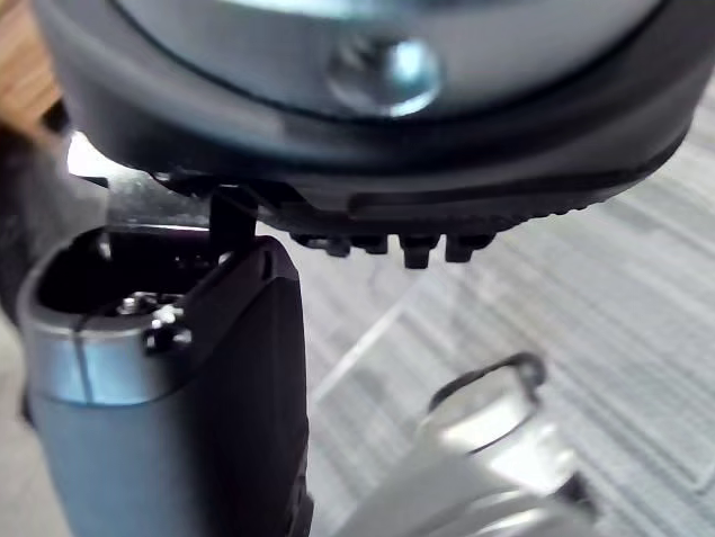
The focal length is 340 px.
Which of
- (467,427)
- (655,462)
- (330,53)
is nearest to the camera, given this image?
(330,53)

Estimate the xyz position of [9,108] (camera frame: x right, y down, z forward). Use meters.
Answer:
(-1.018, -0.468, 0.991)

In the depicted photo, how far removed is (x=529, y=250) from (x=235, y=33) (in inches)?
24.70

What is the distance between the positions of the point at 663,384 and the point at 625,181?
62.9 centimetres

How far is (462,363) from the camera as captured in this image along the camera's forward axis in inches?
23.09

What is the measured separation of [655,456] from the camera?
0.48 metres

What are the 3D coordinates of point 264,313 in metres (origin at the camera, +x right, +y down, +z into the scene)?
(-0.019, 0.009, 0.068)

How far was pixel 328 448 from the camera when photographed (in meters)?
0.62

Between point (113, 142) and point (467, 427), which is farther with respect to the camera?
point (467, 427)

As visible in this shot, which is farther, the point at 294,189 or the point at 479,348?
the point at 479,348

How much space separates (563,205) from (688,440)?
25.96 inches

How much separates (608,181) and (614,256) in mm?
614

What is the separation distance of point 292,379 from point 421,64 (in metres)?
0.07

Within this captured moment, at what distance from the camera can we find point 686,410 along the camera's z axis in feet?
1.58

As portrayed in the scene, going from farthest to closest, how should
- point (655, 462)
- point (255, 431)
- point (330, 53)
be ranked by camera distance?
1. point (655, 462)
2. point (255, 431)
3. point (330, 53)

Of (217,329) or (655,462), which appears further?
(655,462)

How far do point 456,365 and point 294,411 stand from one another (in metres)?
0.56

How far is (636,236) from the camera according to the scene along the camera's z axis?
1.786 feet

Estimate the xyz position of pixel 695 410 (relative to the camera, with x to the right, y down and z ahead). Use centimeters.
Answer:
(49.9, 20.9, 48.0)

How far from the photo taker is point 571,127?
52mm

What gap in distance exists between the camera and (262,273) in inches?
2.68

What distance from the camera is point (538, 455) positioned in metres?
0.25

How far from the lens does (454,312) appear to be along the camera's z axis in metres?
0.60
